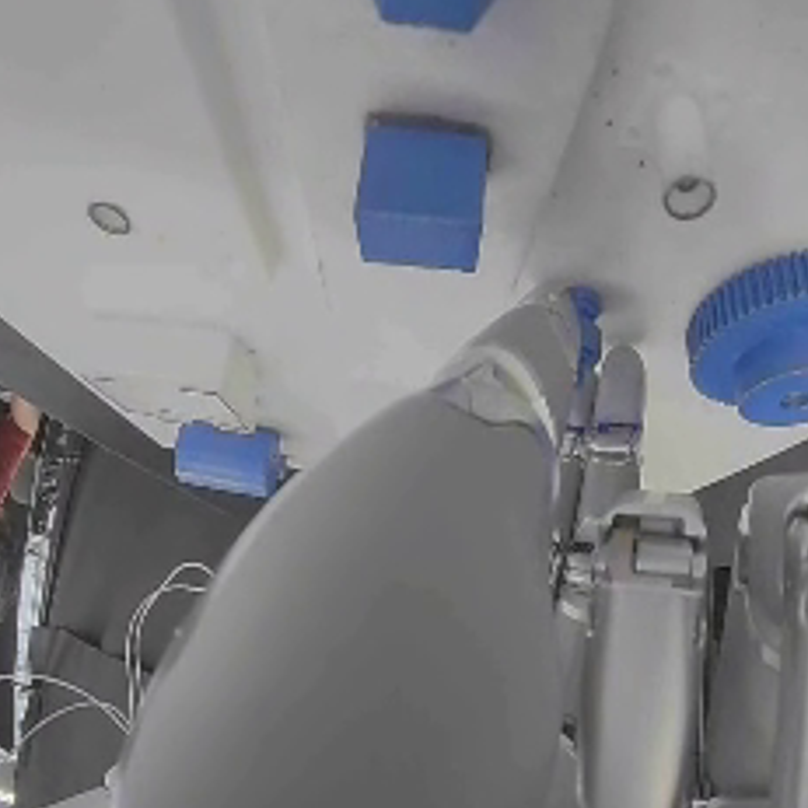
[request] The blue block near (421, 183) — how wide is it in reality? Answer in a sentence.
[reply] It measures about 21mm.
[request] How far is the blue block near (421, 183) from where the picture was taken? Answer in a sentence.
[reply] The camera is 73mm from the blue block near (421, 183).
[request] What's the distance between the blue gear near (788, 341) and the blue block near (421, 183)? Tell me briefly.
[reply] Estimated: 97mm.
